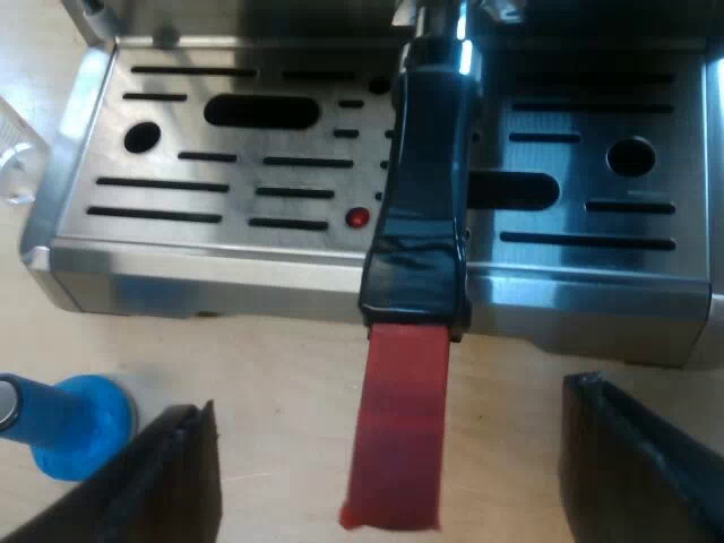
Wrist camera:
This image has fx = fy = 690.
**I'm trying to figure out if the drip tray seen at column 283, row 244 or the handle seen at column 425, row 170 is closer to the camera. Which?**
the handle

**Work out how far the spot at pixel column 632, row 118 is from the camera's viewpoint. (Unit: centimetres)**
29cm

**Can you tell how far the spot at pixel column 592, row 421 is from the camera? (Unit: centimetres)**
10cm

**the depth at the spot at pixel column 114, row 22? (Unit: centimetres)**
32cm

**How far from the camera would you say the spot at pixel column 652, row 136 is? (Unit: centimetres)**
29cm

